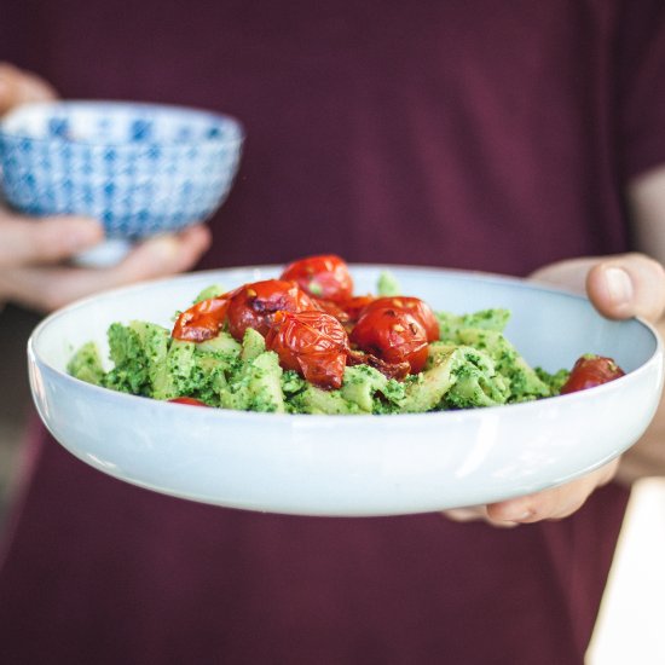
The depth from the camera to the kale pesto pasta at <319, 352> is 17.8 in.
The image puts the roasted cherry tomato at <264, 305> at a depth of 19.0 in.
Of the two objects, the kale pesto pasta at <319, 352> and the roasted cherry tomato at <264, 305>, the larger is the kale pesto pasta.
